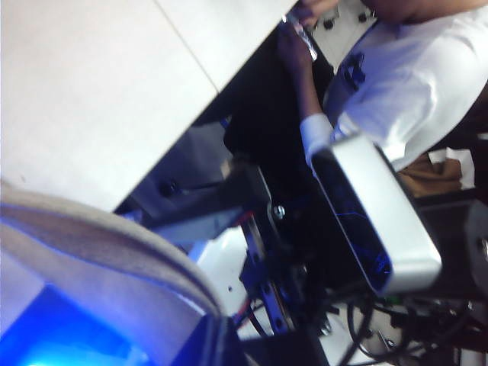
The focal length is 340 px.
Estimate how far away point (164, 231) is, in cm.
19.0
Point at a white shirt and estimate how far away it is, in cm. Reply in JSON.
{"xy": [409, 81], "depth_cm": 60.8}
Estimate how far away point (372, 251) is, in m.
0.145
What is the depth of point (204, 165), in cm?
143.1
